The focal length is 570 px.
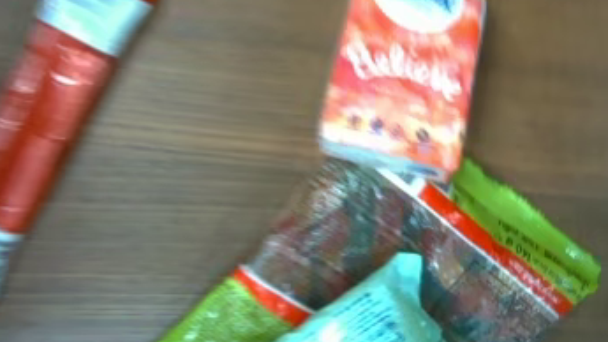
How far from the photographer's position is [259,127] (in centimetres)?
25.1

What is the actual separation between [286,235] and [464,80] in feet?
0.307

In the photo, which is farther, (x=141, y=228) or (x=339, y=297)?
(x=141, y=228)

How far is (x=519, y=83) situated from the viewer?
24.3cm

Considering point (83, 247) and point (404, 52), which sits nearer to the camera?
point (404, 52)

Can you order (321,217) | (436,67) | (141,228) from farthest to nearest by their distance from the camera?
(141,228)
(321,217)
(436,67)

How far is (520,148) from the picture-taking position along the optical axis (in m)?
0.247

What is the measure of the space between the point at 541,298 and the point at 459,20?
0.122 meters

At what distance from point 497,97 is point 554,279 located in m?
0.084

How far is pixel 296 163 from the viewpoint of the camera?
252 mm

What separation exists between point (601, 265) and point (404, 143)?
128mm

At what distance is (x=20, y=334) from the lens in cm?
26.7

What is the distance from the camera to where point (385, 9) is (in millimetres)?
209

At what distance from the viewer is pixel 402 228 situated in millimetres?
229

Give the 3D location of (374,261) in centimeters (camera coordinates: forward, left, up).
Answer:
(23.6, -3.0, -3.8)

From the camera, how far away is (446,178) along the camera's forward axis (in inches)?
8.40

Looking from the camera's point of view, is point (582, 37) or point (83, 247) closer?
point (582, 37)

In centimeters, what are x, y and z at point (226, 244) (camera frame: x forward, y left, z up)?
(25.8, 3.2, -3.2)

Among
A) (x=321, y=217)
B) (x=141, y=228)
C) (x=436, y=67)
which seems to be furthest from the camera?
(x=141, y=228)

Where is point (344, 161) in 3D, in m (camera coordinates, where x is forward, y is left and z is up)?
(0.229, -0.017, 0.004)

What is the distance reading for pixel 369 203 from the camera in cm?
22.9

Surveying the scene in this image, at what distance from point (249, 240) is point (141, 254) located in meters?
0.046

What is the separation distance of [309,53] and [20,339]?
174 millimetres
